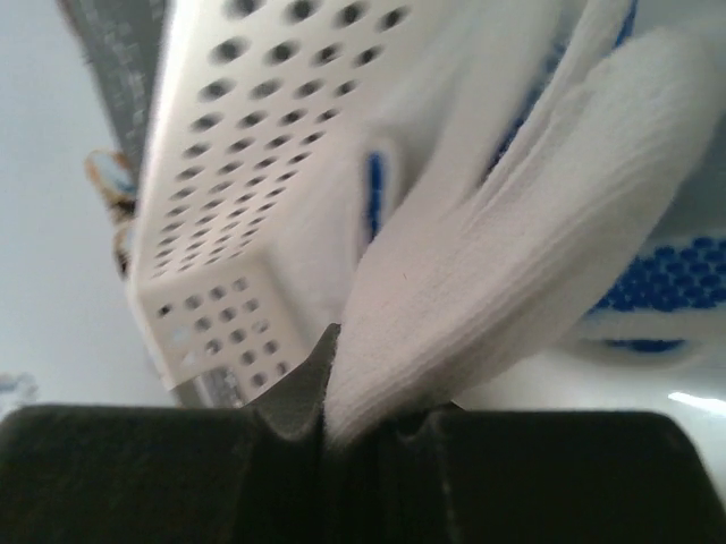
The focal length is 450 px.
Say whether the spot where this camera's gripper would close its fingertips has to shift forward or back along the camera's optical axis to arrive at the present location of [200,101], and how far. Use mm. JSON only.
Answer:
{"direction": "back", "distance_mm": 21}

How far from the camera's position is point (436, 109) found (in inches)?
6.21

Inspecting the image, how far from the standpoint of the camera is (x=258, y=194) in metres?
0.20

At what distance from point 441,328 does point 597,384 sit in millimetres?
96

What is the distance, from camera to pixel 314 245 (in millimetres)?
240

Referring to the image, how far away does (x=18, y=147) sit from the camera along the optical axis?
1.662ft

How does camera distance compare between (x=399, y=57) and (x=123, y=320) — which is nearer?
(x=399, y=57)

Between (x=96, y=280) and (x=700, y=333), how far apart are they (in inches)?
23.26

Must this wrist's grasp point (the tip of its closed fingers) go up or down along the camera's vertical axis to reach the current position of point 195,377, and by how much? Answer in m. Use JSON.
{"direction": "down", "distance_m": 0.038}

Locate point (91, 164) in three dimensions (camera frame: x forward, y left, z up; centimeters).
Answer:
(54.9, 34.0, 14.0)

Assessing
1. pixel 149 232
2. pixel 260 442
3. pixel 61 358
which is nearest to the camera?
pixel 260 442

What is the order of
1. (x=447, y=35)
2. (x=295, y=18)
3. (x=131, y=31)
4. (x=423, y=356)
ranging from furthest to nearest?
(x=131, y=31)
(x=447, y=35)
(x=295, y=18)
(x=423, y=356)

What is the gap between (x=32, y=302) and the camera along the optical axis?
49.6 cm

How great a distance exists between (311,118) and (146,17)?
0.863ft

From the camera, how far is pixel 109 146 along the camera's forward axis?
0.56 m

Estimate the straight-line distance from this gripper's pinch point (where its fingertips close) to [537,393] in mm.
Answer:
71

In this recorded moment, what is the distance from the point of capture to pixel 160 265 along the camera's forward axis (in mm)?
234

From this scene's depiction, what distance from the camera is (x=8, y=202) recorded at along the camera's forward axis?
0.49m

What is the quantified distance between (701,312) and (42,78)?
0.68 meters

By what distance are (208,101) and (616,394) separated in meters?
0.15

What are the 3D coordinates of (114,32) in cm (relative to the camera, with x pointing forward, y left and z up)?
(40.0, 22.7, 22.3)

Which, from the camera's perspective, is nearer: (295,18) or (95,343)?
(295,18)

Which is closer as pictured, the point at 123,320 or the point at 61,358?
the point at 61,358

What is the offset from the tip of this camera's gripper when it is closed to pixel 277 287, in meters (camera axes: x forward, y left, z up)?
(0.140, 0.054, 0.013)

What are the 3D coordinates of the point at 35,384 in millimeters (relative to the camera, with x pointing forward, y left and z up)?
(489, 365, -120)

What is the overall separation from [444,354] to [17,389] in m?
0.57

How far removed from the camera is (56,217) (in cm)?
52.0
